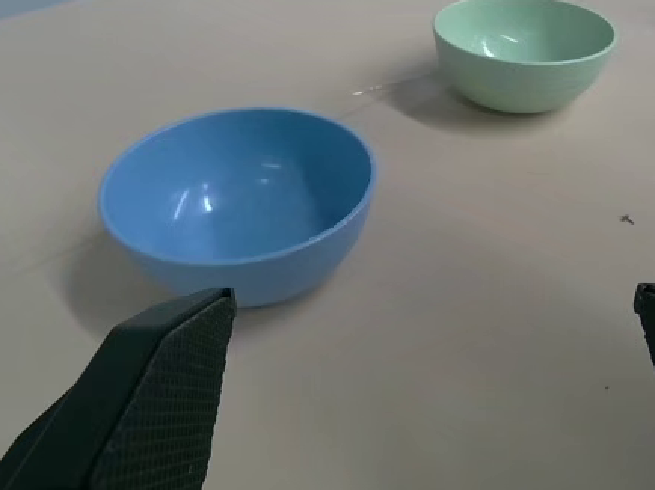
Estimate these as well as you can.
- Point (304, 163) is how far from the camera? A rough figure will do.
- 14in
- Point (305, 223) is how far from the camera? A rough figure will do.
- 13in
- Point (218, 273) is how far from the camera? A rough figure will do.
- 10in
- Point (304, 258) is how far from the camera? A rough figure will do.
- 10in
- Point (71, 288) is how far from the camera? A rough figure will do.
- 13in
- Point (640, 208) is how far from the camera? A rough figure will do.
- 14in
